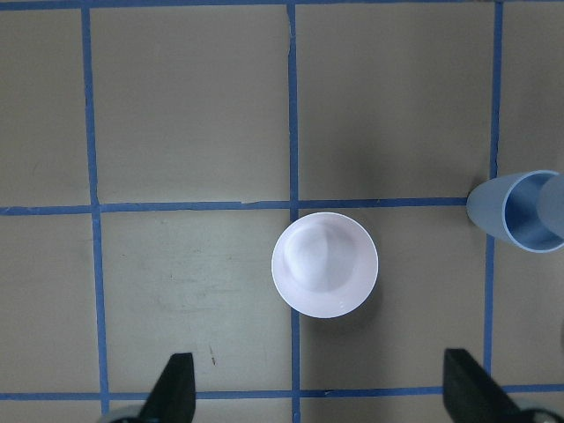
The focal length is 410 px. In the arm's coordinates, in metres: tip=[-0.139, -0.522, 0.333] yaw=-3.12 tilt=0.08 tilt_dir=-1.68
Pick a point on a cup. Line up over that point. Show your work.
Cup: pixel (502, 204)
Spot straight below the gripper: (294, 251)
Error right in the image ≈ 0.197 m
Error up in the image ≈ 0.052 m
Image right, in the arm's axes = (cos(yaw), sin(yaw)) = (cos(-3.12), sin(-3.12)) = (-1.000, -0.022)
Image up, in the arm's axes = (-sin(yaw), cos(yaw)) = (0.022, -1.000)
Move = error right * image right + error up * image up = 0.197 * (-1.000, -0.022) + 0.052 * (0.022, -1.000) = (-0.196, -0.056) m
New position = tip + move = (-0.139, -0.522) + (-0.196, -0.056) = (-0.335, -0.578) m
Distance to move = sqrt((-0.196)^2 + (-0.056)^2) = 0.204 m
Lined up already (within 0.02 m)? 0.204 >= 0.02, so no
